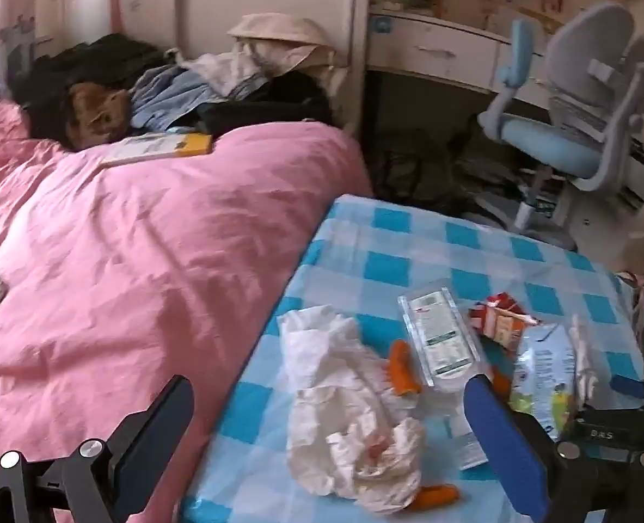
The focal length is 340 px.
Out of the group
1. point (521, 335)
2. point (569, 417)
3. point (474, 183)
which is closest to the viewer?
point (569, 417)

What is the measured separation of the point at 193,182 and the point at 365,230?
25.1 centimetres

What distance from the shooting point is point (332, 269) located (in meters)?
0.393

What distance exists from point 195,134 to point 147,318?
1.813 feet

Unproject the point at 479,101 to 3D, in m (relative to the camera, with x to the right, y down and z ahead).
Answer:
(0.711, -0.745, 1.292)

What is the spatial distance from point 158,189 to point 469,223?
18.81 inches

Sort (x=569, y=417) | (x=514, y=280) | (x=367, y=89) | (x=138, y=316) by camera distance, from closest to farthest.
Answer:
(x=569, y=417) → (x=138, y=316) → (x=514, y=280) → (x=367, y=89)

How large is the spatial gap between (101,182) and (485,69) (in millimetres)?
1071

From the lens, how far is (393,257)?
0.421 m

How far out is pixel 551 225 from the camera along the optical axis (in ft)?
3.383

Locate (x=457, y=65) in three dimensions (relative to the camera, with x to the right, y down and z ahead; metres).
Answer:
(0.418, -0.623, 0.862)

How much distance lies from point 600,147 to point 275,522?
0.938 meters

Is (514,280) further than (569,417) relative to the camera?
Yes

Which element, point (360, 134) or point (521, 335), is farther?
point (360, 134)

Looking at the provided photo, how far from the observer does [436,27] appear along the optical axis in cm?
80.4

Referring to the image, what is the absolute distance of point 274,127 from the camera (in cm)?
64.1

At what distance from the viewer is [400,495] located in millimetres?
181

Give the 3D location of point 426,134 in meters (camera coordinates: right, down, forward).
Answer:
(0.492, -0.610, 1.467)

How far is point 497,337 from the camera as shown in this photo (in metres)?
0.300

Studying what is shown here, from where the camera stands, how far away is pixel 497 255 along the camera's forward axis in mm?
441

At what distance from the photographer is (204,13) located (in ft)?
2.816

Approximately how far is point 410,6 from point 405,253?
1076mm

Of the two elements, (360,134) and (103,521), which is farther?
(360,134)
